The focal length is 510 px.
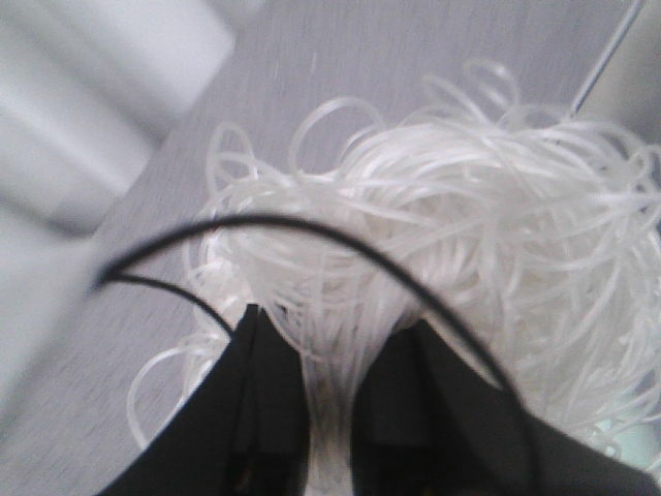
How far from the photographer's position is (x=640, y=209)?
0.127 m

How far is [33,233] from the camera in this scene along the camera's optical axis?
0.442 meters

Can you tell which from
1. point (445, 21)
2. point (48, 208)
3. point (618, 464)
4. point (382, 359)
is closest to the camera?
point (618, 464)

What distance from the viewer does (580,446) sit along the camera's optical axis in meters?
0.068

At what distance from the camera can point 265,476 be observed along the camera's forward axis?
7.3 cm

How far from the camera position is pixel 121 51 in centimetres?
43.5

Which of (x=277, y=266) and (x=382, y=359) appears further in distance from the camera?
(x=277, y=266)

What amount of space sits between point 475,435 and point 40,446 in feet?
1.344

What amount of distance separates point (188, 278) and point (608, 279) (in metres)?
0.324

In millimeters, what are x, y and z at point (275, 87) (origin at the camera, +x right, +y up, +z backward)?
(-50, 123, -452)

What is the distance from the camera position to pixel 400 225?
12.0 cm

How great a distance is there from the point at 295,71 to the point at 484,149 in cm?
35.4

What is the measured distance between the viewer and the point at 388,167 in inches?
5.00

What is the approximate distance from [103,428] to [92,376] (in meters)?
0.043

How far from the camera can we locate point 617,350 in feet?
0.409

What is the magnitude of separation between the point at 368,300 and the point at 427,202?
0.030 meters

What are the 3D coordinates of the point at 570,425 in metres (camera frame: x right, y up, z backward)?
(0.059, -0.050, -0.126)

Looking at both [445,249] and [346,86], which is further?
[346,86]

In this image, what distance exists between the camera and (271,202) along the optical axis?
0.467 ft

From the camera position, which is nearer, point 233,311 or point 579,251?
point 579,251

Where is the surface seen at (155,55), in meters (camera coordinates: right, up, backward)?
(-0.154, 0.149, -0.447)

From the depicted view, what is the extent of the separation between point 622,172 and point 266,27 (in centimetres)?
42.1

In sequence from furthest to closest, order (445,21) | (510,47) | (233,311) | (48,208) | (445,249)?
(48,208)
(445,21)
(510,47)
(233,311)
(445,249)
